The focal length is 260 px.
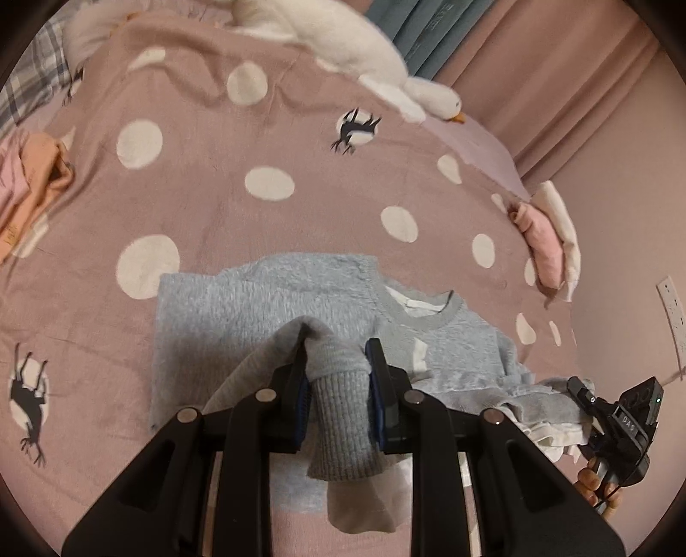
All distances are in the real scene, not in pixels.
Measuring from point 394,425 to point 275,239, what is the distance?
0.782 feet

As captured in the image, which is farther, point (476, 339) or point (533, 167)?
point (533, 167)

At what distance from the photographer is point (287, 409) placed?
0.072 meters

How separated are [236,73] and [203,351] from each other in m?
0.363

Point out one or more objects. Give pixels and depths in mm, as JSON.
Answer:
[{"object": "pink dotted bedspread", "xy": [193, 193], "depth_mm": 251}, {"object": "ribbed grey sleeve cuff", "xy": [343, 420], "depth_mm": 75}, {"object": "light grey sweatshirt", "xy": [240, 300], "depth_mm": 195}, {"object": "white plush goose", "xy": [386, 56], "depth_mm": 428}]

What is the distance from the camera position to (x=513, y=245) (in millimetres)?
485

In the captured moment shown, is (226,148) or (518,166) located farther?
(518,166)

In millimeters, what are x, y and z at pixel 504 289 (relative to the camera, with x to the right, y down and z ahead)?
(312, 19, 443)

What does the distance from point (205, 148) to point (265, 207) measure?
12.9cm

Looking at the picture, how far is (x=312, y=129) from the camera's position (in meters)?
0.358

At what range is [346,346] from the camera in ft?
0.314

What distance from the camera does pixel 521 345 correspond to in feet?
1.268

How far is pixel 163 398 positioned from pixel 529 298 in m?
0.640

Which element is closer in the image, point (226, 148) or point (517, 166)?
point (226, 148)

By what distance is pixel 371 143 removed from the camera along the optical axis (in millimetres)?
380

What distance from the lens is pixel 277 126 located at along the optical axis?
338mm

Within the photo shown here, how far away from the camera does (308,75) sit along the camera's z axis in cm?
33.0

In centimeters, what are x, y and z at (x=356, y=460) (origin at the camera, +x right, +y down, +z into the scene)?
(0.4, 5.6, 6.7)
